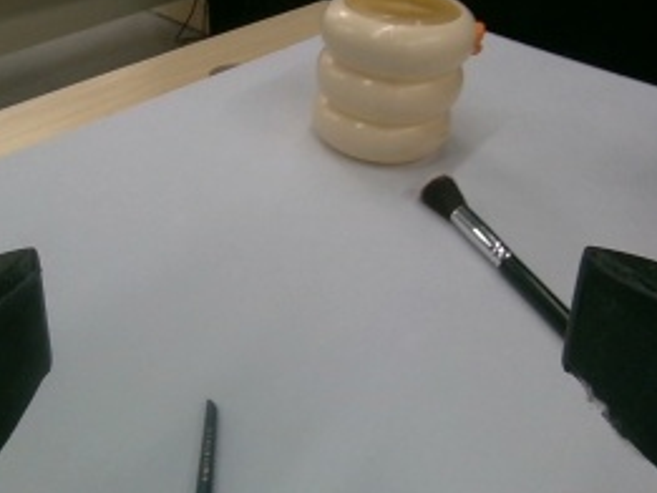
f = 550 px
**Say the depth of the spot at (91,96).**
46.5 cm.

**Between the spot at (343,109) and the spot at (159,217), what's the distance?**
14.5 cm.

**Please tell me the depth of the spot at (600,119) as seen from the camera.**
48.4 cm.

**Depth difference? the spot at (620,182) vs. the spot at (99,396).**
18.1 cm.

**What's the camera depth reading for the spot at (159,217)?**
32.9 cm.

